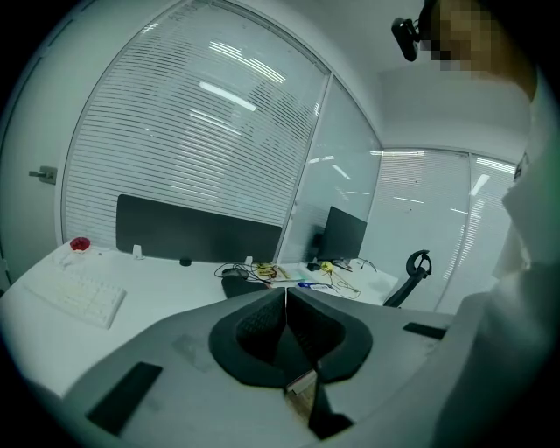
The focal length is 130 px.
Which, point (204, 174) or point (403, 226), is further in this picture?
point (403, 226)

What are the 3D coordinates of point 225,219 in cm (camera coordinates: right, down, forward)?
(-25.2, -1.9, 56.4)

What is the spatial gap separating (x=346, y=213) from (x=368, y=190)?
2.589 feet

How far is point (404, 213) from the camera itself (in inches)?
47.21

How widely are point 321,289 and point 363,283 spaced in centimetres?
50.2

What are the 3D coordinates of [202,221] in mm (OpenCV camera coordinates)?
(-333, -7, 509)

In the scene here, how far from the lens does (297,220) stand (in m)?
0.860

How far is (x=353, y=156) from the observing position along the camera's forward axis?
1.056 meters

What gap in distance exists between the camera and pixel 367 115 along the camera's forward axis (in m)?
1.041

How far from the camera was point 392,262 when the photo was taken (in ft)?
4.062

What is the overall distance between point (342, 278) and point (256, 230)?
0.674 metres

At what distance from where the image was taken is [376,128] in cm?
119.4

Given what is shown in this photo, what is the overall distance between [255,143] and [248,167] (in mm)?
130

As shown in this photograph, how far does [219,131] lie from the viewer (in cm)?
48.5

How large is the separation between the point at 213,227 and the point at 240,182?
0.807 feet

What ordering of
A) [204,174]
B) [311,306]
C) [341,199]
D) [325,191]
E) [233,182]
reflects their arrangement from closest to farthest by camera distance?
[311,306] → [204,174] → [233,182] → [325,191] → [341,199]

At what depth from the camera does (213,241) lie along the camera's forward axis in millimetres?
553

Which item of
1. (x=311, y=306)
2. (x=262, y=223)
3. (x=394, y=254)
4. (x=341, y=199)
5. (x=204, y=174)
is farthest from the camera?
(x=394, y=254)

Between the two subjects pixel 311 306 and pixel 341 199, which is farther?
pixel 341 199

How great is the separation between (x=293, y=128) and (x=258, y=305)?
86.7 cm

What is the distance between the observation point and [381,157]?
141.8 cm

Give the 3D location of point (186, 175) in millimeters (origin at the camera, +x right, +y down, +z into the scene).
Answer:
(-395, -201, 465)
